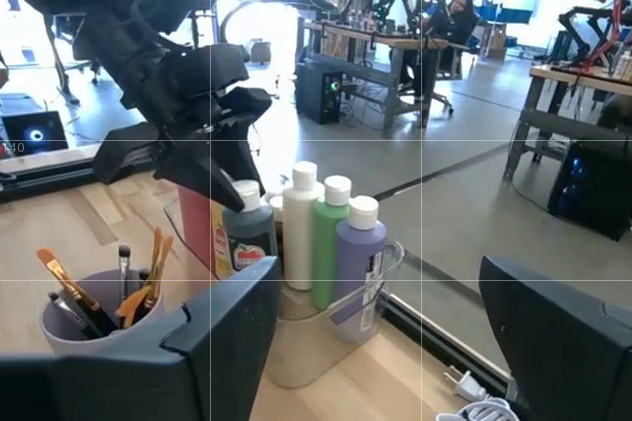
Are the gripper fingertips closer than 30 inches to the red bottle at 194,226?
Yep
